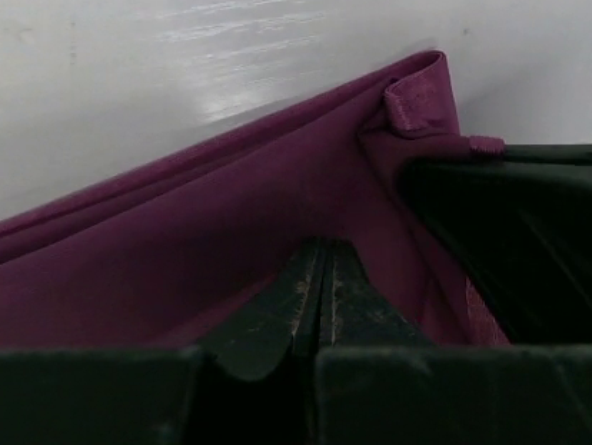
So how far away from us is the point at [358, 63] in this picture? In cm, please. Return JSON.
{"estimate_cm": 14.0}

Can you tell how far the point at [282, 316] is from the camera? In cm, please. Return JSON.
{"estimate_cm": 9.2}

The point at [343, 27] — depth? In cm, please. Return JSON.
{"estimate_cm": 13.4}

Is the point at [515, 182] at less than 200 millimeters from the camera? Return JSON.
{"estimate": true}

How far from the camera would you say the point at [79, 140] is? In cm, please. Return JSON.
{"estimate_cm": 12.2}

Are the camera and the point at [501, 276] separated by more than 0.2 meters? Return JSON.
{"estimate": false}

